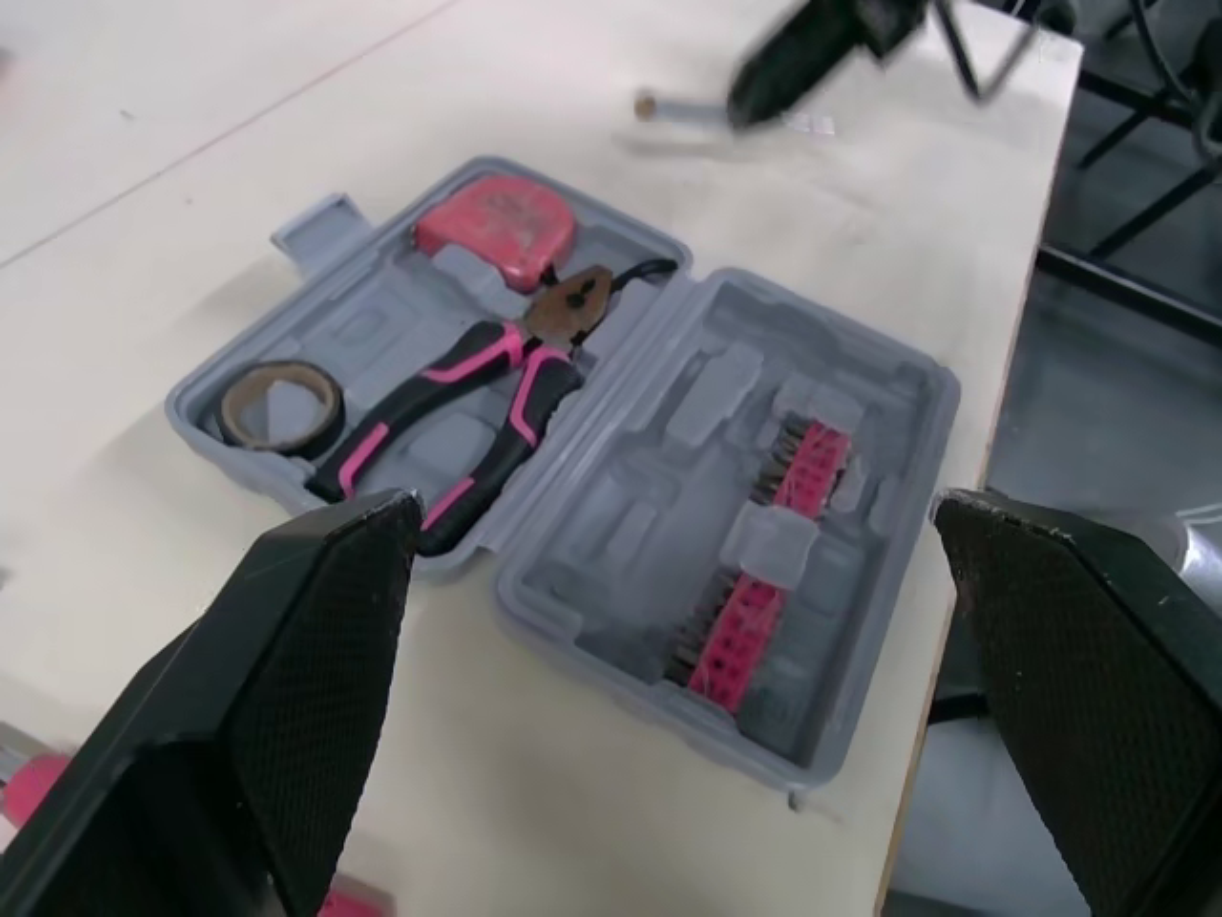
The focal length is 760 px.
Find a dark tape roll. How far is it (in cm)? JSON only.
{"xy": [249, 386], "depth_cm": 27.3}
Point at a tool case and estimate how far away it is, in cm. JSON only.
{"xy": [613, 530], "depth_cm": 26.3}
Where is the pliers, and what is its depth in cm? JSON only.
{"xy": [541, 342], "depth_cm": 30.2}
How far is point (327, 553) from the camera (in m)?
0.073
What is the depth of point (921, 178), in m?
0.456
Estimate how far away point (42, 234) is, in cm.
31.2
